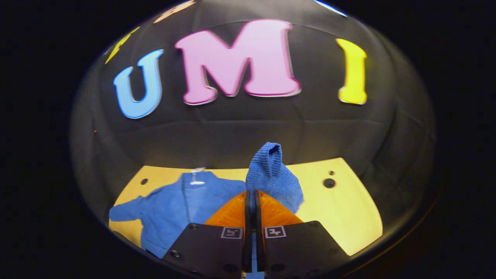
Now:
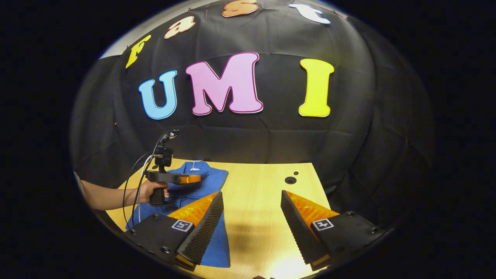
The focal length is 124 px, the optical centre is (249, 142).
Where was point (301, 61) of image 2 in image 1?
[337, 39]
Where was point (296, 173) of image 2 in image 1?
[331, 172]
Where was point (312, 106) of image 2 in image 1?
[351, 91]
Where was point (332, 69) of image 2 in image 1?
[364, 55]
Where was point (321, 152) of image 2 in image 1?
[352, 145]
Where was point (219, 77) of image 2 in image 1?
[229, 46]
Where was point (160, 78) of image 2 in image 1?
[139, 62]
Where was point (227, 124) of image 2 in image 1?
[241, 116]
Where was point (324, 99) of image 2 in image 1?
[361, 84]
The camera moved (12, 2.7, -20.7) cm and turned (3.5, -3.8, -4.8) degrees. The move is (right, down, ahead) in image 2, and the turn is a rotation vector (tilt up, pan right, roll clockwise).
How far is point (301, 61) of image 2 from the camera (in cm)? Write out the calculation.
Same point in image 1: (337, 39)
Lens distortion: too large to triangulate
Depth by eye ≈ 38.1 cm
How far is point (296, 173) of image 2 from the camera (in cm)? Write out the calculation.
Same point in image 1: (331, 172)
Lens distortion: too large to triangulate
Depth by eye ≈ 59.8 cm
